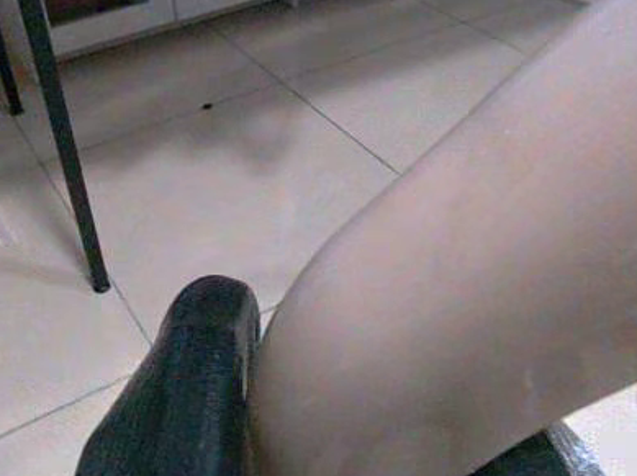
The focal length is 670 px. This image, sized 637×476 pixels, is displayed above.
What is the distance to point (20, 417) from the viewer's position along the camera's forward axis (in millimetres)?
795

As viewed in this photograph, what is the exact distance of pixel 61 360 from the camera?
85.4 centimetres

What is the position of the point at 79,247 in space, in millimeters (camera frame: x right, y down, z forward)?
(-372, 15, 1007)

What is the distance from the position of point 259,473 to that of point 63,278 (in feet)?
3.165

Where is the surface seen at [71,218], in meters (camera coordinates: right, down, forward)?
(-0.405, -0.032, 1.058)

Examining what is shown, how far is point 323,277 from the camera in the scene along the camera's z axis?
0.066 metres

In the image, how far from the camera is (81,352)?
863 mm

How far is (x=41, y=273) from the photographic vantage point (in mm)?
963

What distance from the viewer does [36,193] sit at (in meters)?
1.102

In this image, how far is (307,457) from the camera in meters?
0.065

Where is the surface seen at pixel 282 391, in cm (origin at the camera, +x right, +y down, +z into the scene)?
(-0.4, 1.5, 6.5)

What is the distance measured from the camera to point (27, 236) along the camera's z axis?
1.021m

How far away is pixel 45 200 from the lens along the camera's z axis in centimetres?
108.8
